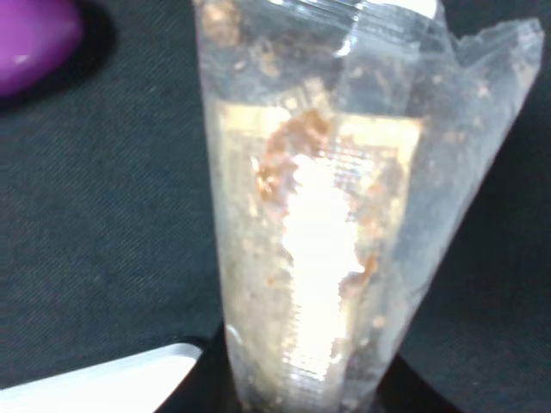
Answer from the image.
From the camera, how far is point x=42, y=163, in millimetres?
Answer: Around 254 millimetres.
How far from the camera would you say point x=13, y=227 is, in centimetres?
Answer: I'd say 26.3 centimetres.
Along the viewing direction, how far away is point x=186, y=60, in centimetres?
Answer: That's 24.1 centimetres.
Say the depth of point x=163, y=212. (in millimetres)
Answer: The camera is 262 millimetres from point x=163, y=212.
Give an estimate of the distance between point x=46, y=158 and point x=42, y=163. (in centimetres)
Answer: roughly 0.3 centimetres
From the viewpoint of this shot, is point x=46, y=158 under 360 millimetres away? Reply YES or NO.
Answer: YES
